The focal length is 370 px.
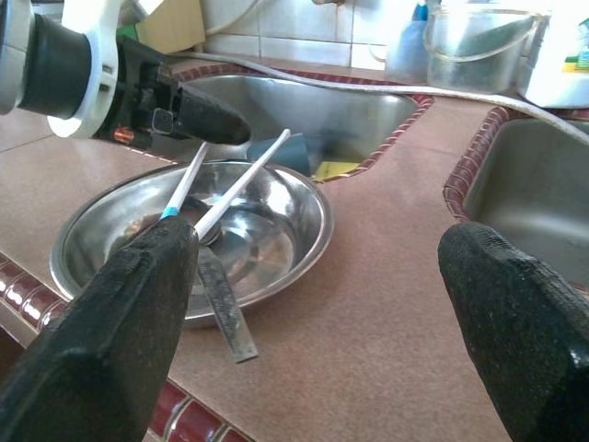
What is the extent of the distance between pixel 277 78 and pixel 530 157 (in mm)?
387

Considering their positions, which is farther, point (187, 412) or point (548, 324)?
point (187, 412)

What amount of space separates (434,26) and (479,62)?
0.073 m

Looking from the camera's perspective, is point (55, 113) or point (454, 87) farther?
point (454, 87)

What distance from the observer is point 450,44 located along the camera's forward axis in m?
0.429

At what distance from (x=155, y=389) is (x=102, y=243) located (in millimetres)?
170

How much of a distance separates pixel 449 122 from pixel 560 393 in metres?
0.378

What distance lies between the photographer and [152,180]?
24.5 cm

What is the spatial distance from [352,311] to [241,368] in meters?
0.059

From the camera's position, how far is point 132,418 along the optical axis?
6.4 centimetres

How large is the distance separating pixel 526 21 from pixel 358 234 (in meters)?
0.344

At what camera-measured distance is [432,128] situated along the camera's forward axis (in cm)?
38.0

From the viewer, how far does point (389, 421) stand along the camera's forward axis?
137mm

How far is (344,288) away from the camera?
0.639ft

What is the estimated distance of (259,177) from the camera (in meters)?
0.249

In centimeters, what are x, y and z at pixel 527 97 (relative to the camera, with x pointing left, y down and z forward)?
(-27.3, -13.7, 42.9)

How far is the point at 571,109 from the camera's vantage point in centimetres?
41.6

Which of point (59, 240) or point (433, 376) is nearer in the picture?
point (433, 376)

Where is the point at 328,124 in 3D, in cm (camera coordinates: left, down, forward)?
(-5.7, -14.5, 59.6)

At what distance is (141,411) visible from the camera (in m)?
0.067

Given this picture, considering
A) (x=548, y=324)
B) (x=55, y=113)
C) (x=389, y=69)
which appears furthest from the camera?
(x=389, y=69)

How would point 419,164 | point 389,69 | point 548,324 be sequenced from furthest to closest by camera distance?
point 389,69 > point 419,164 > point 548,324

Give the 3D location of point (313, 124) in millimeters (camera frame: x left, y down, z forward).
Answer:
(-34, -149, 611)
